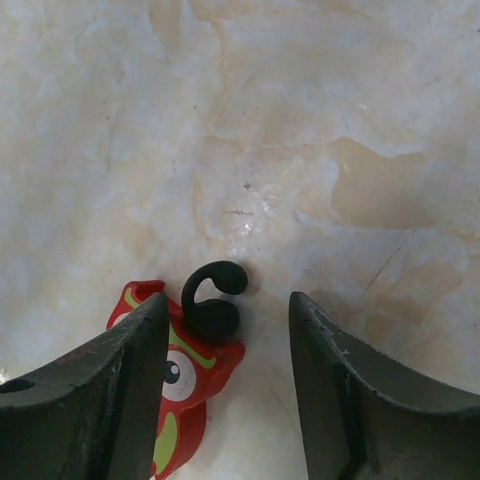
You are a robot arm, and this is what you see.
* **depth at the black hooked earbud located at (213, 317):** 15 centimeters.
